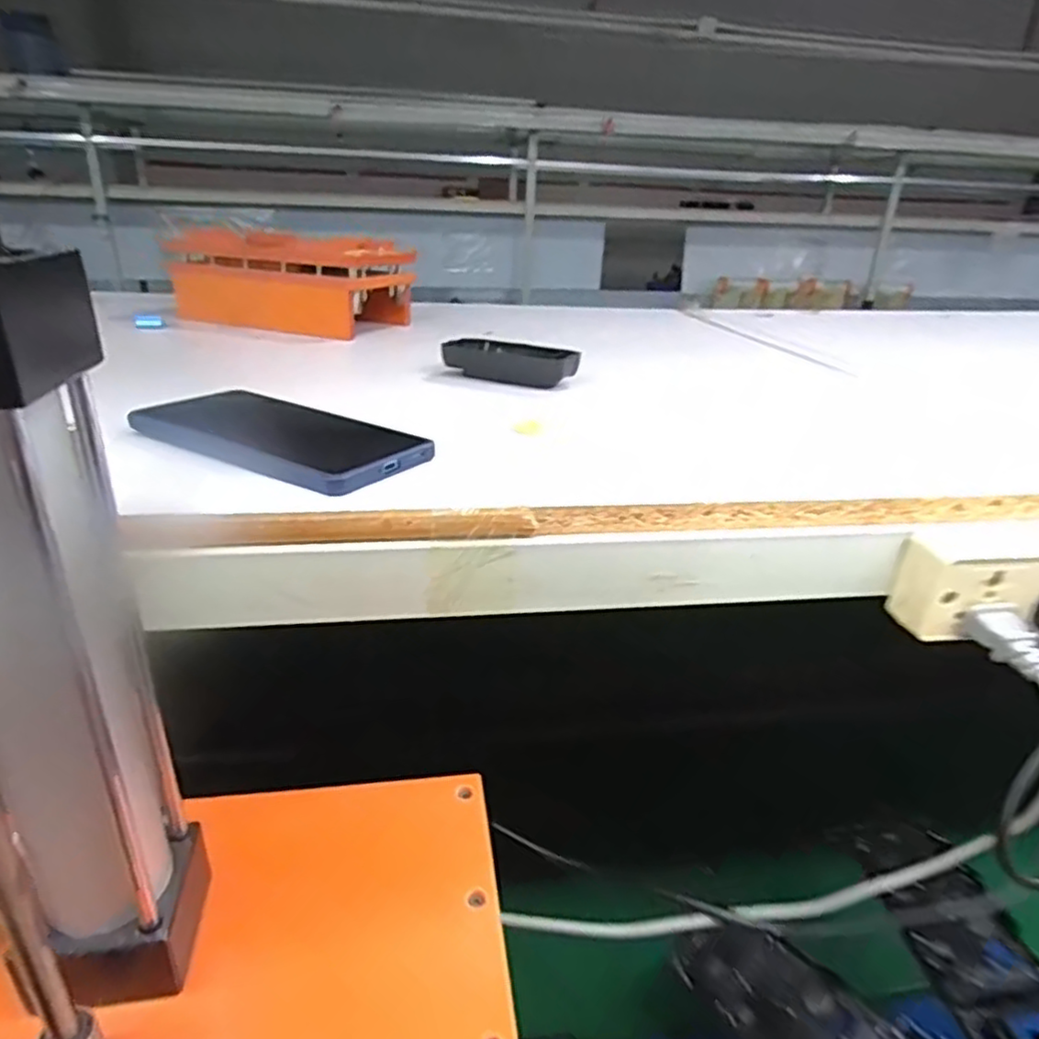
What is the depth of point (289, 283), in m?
0.738
